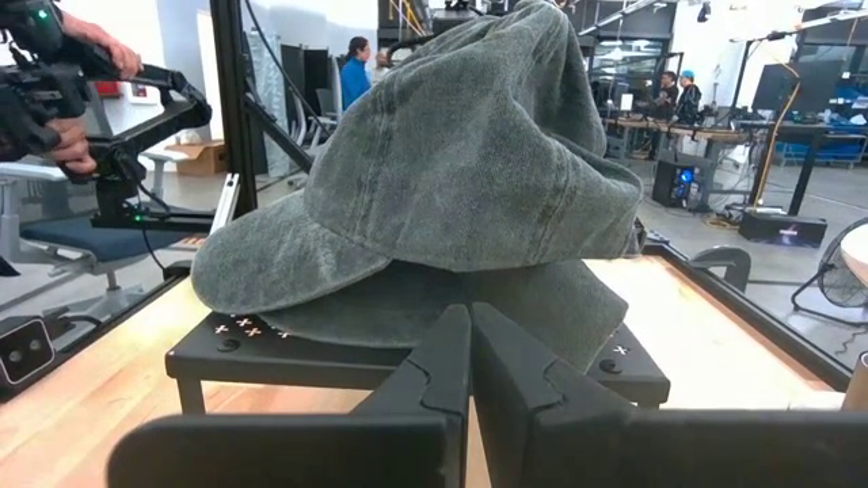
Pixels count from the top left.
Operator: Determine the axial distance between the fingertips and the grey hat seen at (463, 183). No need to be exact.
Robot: About 6 cm.
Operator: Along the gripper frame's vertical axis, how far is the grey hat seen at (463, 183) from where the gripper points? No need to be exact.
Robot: Up 2 cm.
